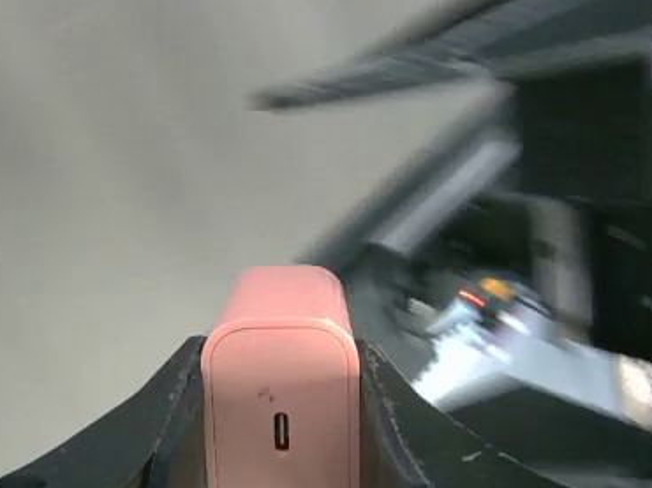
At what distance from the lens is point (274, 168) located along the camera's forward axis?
0.41 metres

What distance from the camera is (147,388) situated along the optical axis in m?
0.11

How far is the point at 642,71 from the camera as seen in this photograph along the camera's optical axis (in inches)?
6.38

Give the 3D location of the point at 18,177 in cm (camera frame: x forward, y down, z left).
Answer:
(31.0, -3.1, 14.3)

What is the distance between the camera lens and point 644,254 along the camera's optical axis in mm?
192

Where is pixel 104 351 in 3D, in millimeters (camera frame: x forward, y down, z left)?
(352, 56, 116)

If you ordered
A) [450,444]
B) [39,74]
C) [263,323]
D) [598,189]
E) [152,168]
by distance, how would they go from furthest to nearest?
[152,168], [39,74], [598,189], [263,323], [450,444]

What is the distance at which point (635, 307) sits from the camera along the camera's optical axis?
0.640ft

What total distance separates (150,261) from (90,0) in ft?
0.43

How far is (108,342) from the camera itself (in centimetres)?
35.3

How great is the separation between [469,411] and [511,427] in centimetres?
1.6

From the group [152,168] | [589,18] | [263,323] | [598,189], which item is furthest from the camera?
[152,168]

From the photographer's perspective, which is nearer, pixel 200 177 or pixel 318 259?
pixel 200 177

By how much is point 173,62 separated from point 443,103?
0.22m

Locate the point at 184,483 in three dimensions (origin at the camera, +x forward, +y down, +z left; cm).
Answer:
(9.9, 3.5, 2.1)

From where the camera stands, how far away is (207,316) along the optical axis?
39.2 cm

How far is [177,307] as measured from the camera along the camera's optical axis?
37.8 centimetres

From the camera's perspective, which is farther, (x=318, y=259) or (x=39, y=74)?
(x=318, y=259)

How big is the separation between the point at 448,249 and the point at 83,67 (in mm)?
296

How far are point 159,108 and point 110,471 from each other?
0.30 m

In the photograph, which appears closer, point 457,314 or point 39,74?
point 39,74

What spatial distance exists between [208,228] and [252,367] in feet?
0.90

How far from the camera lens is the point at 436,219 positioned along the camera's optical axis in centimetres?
50.6
